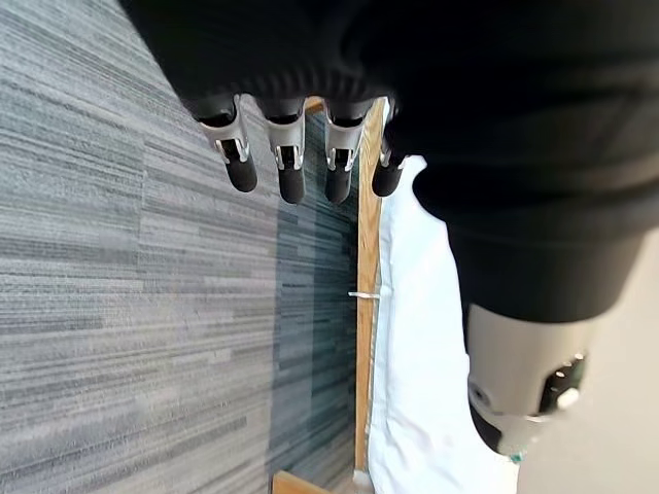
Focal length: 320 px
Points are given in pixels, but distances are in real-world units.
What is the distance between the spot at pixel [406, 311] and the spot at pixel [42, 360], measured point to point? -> 0.697 m
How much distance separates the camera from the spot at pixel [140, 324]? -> 0.686 m
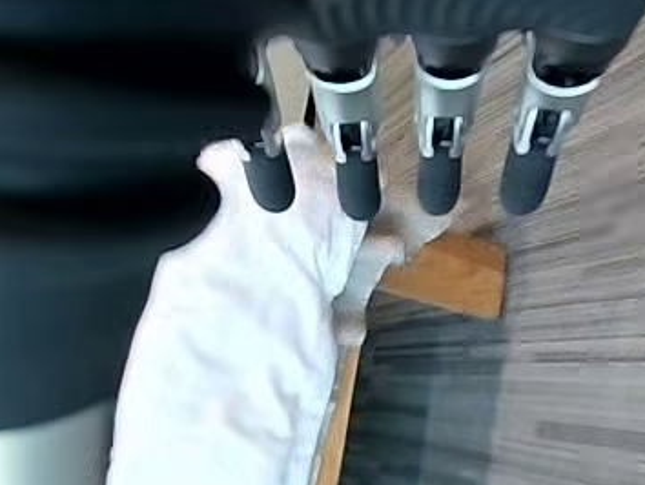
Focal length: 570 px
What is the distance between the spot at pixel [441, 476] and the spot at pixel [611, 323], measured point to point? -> 0.471 m
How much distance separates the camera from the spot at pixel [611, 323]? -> 0.789 m
